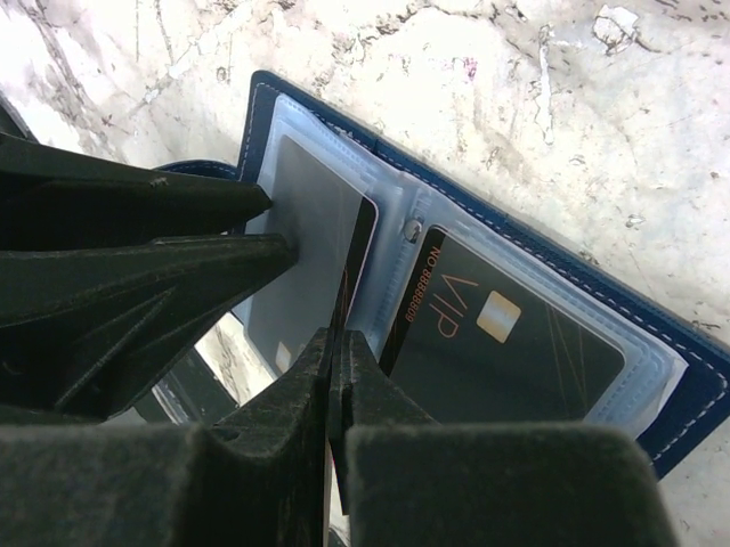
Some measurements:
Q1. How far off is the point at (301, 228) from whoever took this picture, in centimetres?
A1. 16.4 centimetres.

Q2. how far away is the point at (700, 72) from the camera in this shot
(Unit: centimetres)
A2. 8.7 centimetres.

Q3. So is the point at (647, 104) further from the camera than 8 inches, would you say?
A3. No.

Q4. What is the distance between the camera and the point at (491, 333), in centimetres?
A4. 12.2 centimetres.

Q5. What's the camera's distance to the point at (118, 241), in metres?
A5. 0.151 metres.

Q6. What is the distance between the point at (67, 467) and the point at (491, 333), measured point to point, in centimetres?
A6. 10.3 centimetres.

